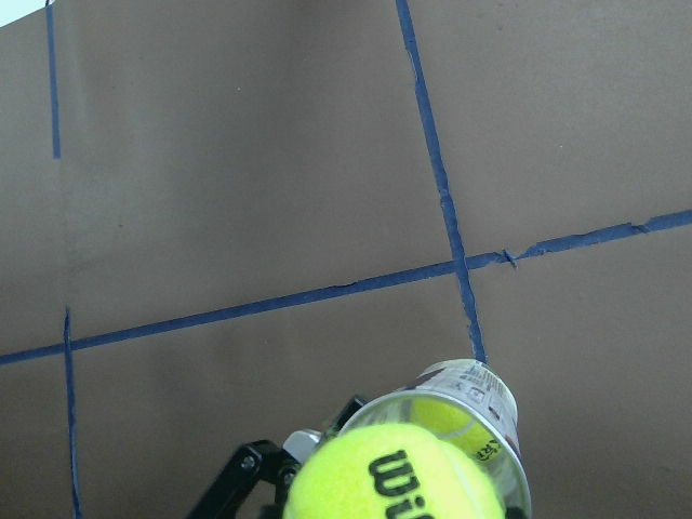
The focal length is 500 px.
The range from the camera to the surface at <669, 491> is 0.34 m.
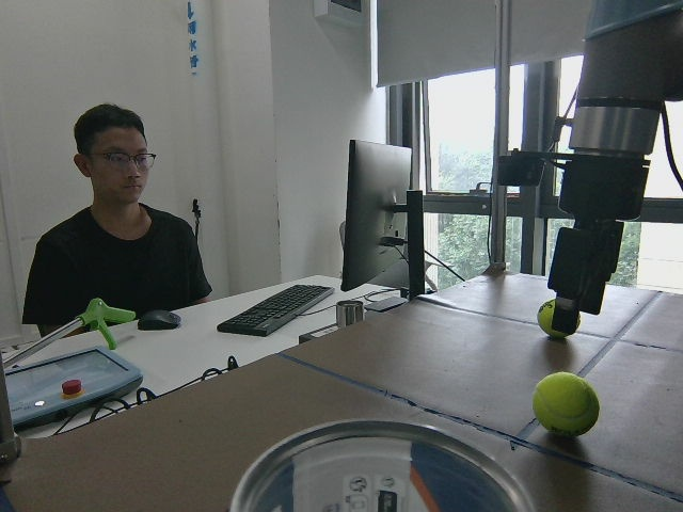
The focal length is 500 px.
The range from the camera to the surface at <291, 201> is 2.53 m.
